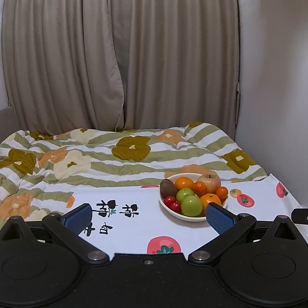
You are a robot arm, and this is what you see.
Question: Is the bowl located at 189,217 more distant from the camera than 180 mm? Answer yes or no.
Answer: yes

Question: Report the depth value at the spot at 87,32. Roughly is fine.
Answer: roughly 1067 mm

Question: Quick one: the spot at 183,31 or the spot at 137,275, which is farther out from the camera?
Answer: the spot at 183,31

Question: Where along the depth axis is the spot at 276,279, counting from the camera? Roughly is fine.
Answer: roughly 37 mm

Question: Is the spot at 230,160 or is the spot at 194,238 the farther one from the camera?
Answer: the spot at 230,160

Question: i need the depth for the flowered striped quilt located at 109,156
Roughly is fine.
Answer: roughly 1089 mm

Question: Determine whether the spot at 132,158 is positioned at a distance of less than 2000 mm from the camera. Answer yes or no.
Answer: yes

